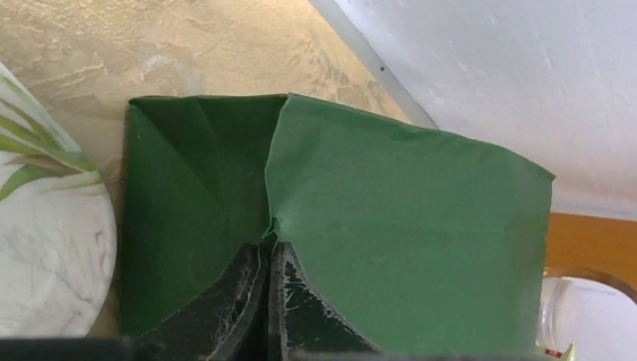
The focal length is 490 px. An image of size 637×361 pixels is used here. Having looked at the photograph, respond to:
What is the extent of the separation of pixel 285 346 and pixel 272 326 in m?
0.012

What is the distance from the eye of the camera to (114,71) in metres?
0.170

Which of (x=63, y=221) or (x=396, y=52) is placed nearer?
(x=63, y=221)

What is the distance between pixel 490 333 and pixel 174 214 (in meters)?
0.161

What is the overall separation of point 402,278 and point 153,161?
104 millimetres

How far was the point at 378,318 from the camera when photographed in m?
0.183

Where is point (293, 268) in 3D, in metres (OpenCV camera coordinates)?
(-0.006, 0.021, 0.118)

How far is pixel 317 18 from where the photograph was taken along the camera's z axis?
0.835 feet

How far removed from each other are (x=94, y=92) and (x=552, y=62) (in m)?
0.243

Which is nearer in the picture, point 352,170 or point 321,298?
point 321,298

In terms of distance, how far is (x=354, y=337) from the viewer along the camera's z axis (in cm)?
8.0

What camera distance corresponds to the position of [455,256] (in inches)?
8.60

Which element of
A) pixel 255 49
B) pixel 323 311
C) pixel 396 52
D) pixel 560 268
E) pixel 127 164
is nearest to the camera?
pixel 323 311

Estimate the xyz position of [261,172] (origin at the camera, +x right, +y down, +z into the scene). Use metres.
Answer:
(-0.016, -0.002, 0.137)

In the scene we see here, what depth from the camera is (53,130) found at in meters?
0.138

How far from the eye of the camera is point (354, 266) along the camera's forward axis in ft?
0.572

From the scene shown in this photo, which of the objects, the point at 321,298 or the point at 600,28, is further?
the point at 600,28

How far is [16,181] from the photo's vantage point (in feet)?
0.474

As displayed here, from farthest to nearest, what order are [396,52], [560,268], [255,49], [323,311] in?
[560,268]
[396,52]
[255,49]
[323,311]

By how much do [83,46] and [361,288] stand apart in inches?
5.05

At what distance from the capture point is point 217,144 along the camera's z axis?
143 mm

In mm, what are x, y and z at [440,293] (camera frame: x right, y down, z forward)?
(52, 48, 210)
